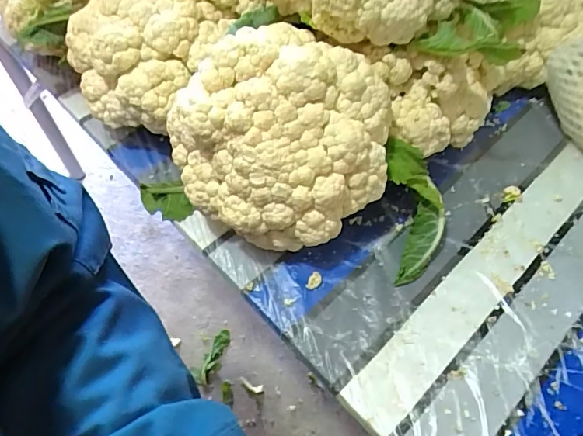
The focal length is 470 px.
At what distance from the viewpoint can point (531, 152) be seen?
0.504 meters

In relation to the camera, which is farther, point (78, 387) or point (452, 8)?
point (452, 8)

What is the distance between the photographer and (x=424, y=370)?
386mm

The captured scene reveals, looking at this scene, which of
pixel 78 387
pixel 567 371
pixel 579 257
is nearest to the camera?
pixel 78 387

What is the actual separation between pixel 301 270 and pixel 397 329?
0.099m

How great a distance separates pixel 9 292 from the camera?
25.5 centimetres

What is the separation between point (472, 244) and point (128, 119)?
354 millimetres

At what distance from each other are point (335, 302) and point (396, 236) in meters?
0.092

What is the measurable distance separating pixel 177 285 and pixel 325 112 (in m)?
0.595

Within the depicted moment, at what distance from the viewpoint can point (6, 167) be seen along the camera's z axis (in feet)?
0.841

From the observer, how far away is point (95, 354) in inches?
12.06

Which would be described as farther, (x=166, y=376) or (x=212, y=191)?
(x=212, y=191)

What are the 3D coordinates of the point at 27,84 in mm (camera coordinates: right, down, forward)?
(-416, -210, 739)

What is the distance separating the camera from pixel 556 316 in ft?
1.343

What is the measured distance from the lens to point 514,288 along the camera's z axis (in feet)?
1.389

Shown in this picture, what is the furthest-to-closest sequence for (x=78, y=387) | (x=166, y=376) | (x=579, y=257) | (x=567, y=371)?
(x=579, y=257)
(x=567, y=371)
(x=166, y=376)
(x=78, y=387)

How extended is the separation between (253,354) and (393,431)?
46.7 cm

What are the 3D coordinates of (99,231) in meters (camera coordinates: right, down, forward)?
(-0.147, 0.010, 0.358)

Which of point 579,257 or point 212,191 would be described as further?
point 579,257

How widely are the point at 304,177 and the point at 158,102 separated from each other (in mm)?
164

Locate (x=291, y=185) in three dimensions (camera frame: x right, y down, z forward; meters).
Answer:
(0.000, -0.025, 0.363)

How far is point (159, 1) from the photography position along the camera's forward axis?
430mm

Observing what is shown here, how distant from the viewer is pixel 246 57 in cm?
35.6
